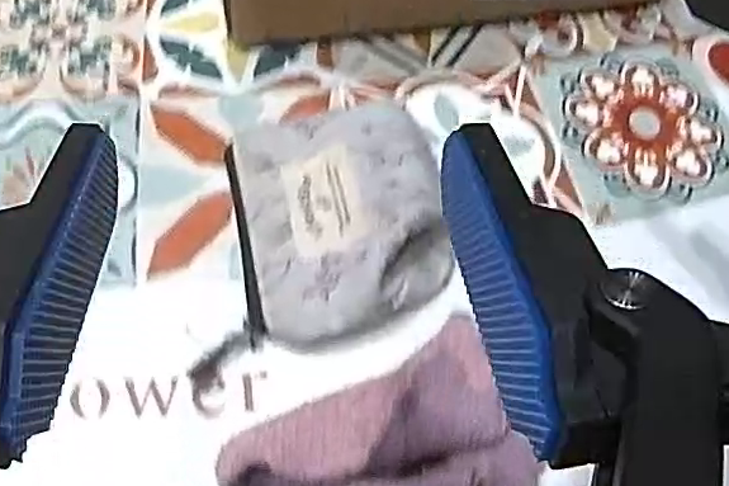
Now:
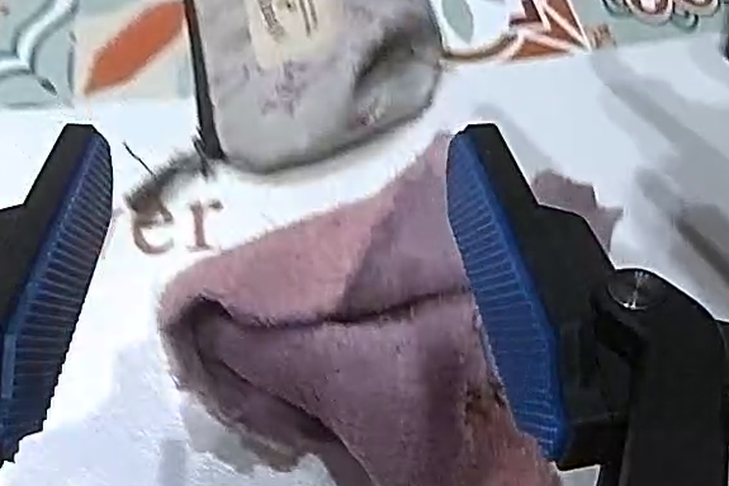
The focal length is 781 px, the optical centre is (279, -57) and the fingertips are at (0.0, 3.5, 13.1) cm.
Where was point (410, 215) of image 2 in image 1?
[426, 387]
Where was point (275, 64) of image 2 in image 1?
[314, 256]
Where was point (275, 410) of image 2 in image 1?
out of view
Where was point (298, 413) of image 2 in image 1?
out of view
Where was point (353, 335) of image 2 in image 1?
out of view
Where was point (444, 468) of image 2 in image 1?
out of view
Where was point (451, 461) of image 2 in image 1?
out of view
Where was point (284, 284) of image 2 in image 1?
[321, 446]
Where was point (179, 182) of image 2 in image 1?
[231, 355]
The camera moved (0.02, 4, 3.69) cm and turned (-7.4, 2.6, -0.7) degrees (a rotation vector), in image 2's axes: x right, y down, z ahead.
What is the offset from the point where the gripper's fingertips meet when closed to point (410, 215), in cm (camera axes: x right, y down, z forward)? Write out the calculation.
Same point in image 1: (426, 387)
Lens distortion: too large to triangulate
Depth by eye ≈ 18.5 cm
Right of the camera ≈ 3.3 cm
Down from the camera ≈ 6.8 cm
Offset = (right, down, depth) − fingertips = (3.3, 6.8, 18.5) − (0.0, 3.5, 13.1) = (3.3, 3.3, 5.4) cm
Between the fingers? no
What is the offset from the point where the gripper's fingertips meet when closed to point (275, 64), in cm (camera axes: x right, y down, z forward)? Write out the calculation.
Same point in image 1: (314, 256)
Lens distortion: too large to triangulate
Depth by eye ≈ 23.8 cm
Right of the camera = (x − centre x) × depth / focal length = (275 − 279) × 23.8 / 781 = -0.1 cm
Down from the camera = (y − centre y) × depth / focal length = (64 − (-57)) × 23.8 / 781 = 3.7 cm
Offset = (right, down, depth) − fingertips = (-0.1, 3.7, 23.8) − (0.0, 3.5, 13.1) = (-0.1, 0.2, 10.7) cm
Between the fingers? no
